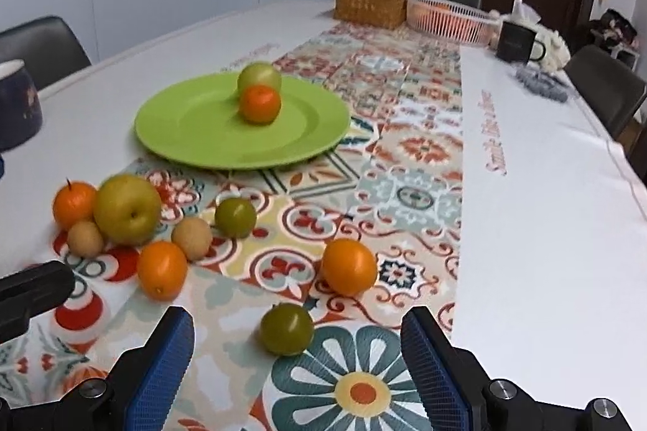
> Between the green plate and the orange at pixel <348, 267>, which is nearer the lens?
The orange.
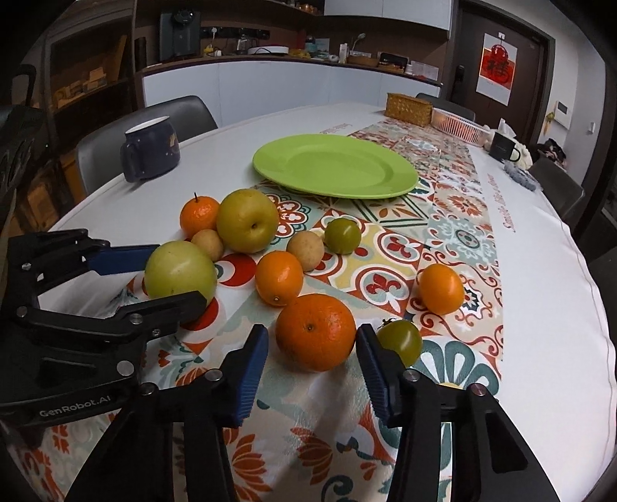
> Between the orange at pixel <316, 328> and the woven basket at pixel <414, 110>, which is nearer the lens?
The orange.
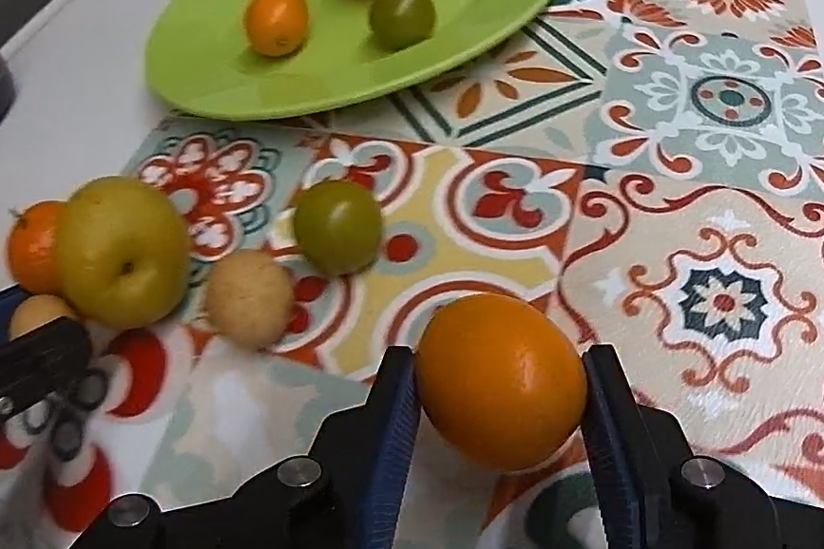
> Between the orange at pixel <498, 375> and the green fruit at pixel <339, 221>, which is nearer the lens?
The orange.
